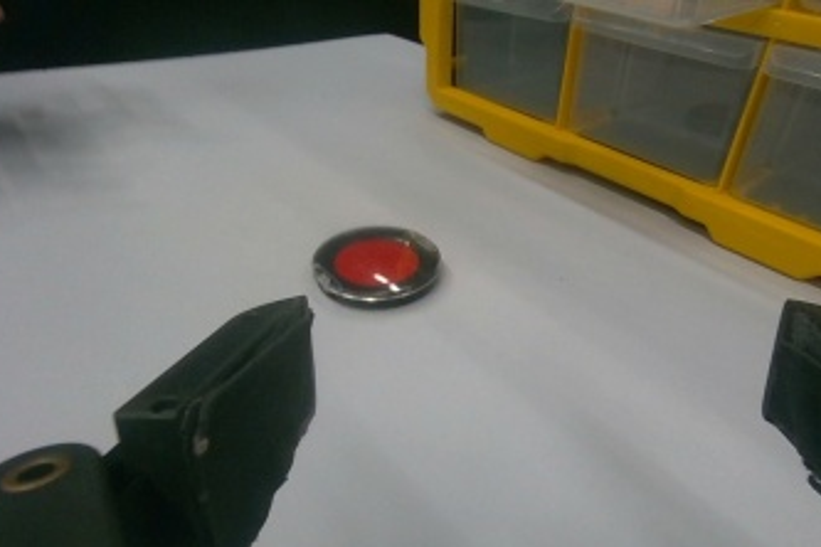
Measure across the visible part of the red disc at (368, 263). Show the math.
Actual span: about 4.1 cm
Opposite edges: (334, 263), (420, 263)
Apparent span = 420 - 334 = 86 px
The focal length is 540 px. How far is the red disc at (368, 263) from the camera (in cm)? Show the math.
Depth = focal length * actual span / apparent span = 540 * 4.1 / 86 = 25.7 cm
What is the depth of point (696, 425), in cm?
20.0
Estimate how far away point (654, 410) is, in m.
0.20
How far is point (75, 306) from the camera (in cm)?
22.9
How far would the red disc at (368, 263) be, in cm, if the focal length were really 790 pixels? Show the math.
Depth = focal length * actual span / apparent span = 790 * 4.1 / 86 = 37.7 cm
